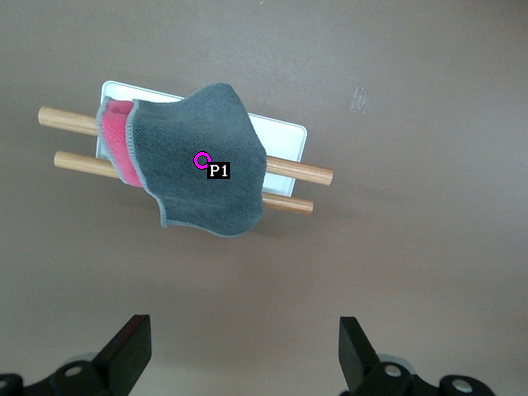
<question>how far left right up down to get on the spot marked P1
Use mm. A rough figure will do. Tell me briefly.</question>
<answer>42 mm left and 86 mm up in the gripper frame.</answer>
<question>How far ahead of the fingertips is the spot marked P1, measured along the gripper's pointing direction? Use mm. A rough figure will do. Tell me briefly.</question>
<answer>The spot marked P1: 105 mm.</answer>
